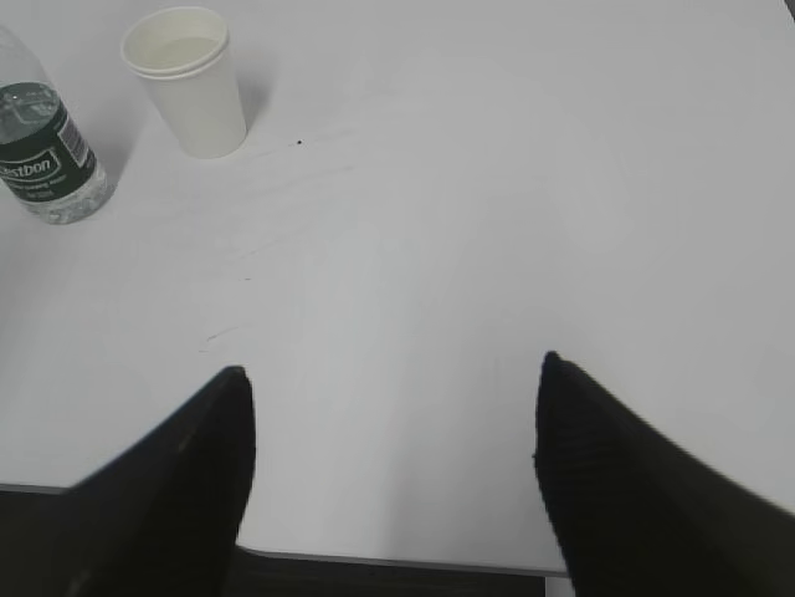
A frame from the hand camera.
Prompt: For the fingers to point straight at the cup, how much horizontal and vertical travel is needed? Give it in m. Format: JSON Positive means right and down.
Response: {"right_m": -0.128, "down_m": -0.023}

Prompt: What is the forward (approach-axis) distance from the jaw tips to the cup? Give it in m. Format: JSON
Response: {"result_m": 0.324}

